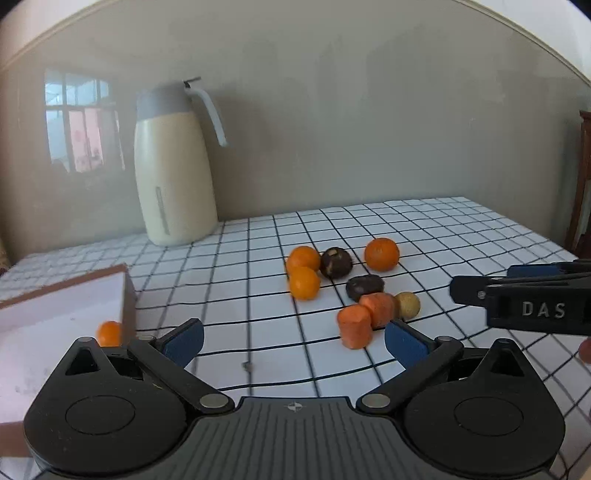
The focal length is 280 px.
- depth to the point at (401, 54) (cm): 44
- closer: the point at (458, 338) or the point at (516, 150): point at (458, 338)
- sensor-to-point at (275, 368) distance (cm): 20
